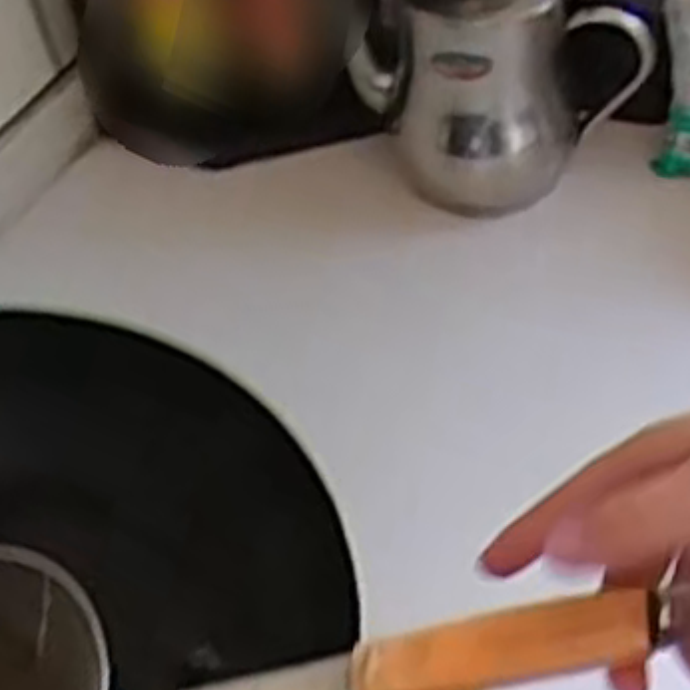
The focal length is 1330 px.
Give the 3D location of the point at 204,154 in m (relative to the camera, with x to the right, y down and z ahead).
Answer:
(-0.101, -0.138, 0.969)

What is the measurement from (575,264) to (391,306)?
5.36 inches

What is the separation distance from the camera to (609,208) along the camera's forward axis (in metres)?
0.88

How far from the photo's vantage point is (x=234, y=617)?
564mm

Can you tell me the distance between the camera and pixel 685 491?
0.39 m

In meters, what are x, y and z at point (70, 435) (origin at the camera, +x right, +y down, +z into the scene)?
(-0.118, 0.039, 0.601)

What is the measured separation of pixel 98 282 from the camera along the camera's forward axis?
0.97 metres

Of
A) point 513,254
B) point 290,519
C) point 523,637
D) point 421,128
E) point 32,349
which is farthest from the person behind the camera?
point 513,254

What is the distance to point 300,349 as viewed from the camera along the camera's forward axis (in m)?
0.98

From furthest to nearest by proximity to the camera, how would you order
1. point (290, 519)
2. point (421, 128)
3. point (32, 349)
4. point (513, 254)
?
point (513, 254) > point (421, 128) > point (32, 349) > point (290, 519)

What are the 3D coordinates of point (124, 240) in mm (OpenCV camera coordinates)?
(-153, -74, 953)

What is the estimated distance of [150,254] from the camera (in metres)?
0.96

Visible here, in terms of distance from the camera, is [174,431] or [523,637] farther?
[174,431]

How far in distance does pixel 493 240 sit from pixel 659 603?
19.84 inches

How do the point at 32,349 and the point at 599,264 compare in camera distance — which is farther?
the point at 599,264

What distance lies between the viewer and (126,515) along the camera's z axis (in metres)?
0.60

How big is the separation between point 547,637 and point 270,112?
566 millimetres

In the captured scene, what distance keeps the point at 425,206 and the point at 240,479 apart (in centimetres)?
38.2

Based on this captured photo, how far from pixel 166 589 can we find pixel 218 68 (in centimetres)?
42.9

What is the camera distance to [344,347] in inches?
38.54

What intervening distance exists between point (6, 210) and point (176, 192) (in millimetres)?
113

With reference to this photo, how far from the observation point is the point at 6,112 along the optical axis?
87.6 cm

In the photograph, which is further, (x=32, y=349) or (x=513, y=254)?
(x=513, y=254)
